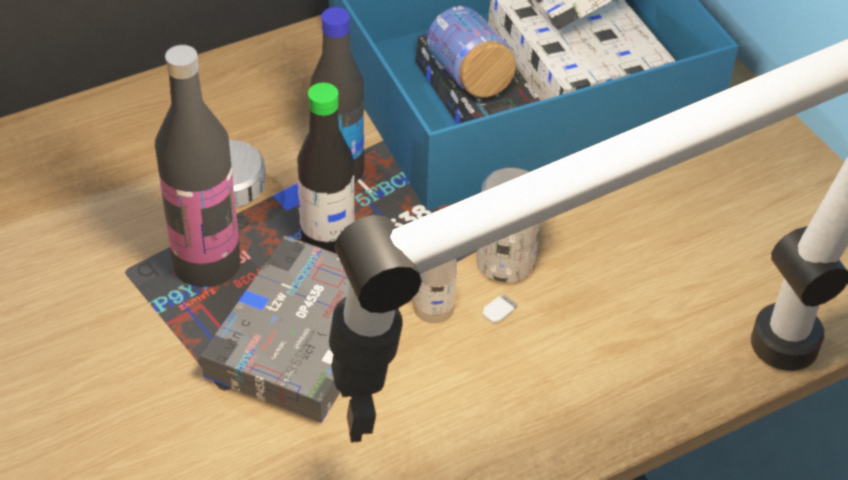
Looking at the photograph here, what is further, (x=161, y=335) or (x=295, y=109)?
(x=295, y=109)

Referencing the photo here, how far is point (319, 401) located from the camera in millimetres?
1494

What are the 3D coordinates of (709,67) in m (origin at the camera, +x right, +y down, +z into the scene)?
(0.338, -0.204, 1.762)

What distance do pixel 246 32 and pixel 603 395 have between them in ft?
2.515

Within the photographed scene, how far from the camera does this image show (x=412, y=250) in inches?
48.15

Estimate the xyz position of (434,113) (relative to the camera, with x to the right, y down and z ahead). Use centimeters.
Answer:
(1.3, -15.6, 183.6)

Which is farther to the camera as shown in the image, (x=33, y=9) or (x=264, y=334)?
(x=33, y=9)

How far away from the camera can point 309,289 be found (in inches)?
62.69

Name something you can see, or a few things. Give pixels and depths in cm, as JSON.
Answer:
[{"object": "box", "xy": [283, 332], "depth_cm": 155.2}]

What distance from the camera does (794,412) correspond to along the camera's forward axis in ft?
6.895

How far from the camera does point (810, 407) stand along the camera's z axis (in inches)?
81.09

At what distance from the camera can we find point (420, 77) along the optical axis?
188.0cm

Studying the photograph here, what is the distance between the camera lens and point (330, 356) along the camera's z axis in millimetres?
1532

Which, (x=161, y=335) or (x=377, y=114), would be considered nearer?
(x=161, y=335)

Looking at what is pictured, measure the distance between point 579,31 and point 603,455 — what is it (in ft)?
1.919

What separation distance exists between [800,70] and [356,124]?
0.576m

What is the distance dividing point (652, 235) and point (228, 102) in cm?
54.7

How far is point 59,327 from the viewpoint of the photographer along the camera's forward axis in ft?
5.241
